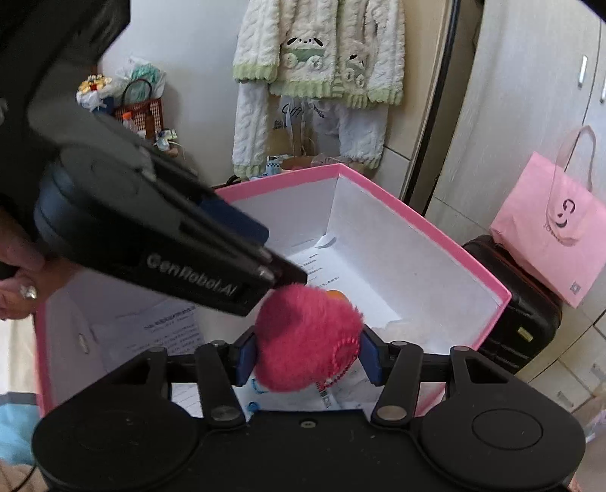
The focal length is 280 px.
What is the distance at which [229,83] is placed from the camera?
3.687 feet

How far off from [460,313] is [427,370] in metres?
0.150

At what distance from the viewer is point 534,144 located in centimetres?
51.2

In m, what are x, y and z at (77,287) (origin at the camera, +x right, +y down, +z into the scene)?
(-0.181, 0.015, 0.168)

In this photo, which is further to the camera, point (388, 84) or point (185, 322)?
point (388, 84)

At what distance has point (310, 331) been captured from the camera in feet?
0.407

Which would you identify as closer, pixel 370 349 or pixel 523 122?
pixel 370 349

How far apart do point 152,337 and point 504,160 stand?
0.874 meters

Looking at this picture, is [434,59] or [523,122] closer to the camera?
[523,122]

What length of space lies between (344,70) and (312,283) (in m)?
0.759

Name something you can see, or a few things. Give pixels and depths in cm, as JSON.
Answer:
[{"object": "pink plush", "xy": [307, 341], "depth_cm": 12.3}, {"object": "pink box", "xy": [436, 235], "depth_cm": 21.1}]

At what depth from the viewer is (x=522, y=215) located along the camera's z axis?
0.531m

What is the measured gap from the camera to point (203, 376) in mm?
74

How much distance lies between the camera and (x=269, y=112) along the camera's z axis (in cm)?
79.8

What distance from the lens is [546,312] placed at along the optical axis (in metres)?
0.497

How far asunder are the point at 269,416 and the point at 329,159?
108.5 cm

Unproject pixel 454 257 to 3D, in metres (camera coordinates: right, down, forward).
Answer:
(0.116, -0.008, 0.202)

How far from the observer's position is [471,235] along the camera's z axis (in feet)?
2.594
